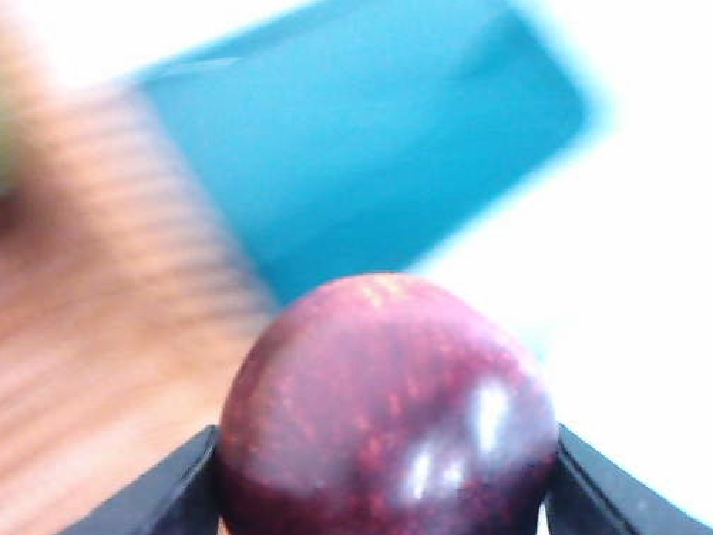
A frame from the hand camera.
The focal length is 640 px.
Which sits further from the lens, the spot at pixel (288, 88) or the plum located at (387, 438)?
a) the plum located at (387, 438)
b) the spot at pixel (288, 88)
b
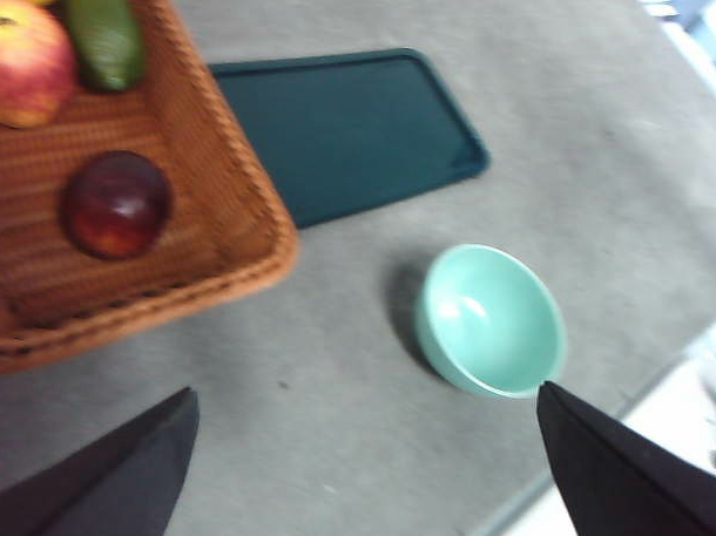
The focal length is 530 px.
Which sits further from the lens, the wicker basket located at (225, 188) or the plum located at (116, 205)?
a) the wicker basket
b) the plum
a
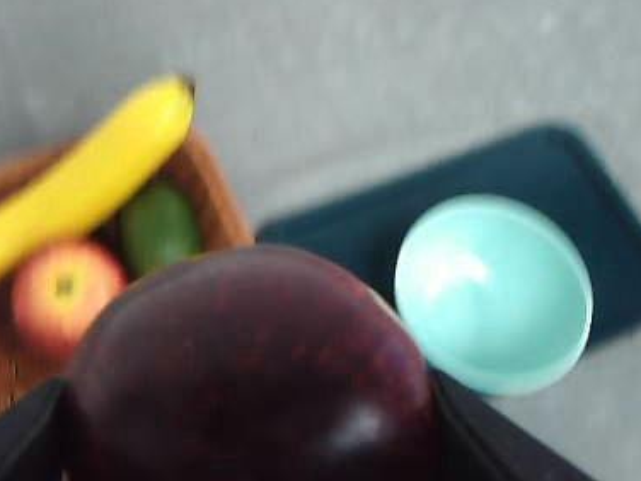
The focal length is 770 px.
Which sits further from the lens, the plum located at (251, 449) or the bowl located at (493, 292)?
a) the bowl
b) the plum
a
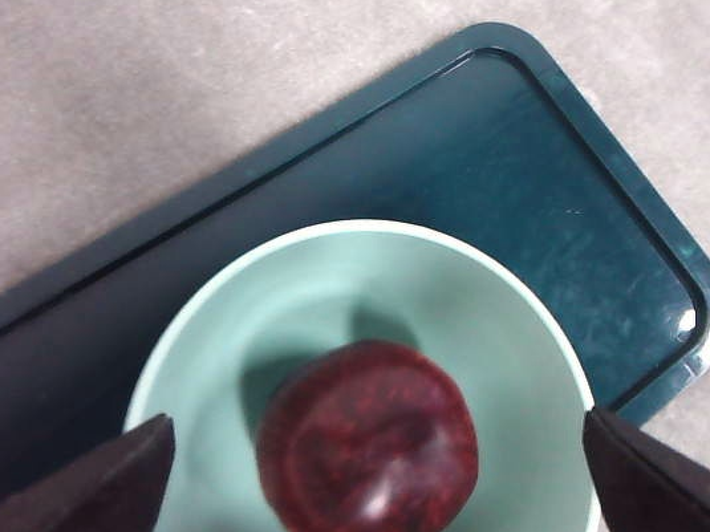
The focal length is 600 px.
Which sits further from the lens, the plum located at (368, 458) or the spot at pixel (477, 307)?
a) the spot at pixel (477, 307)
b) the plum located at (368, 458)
a
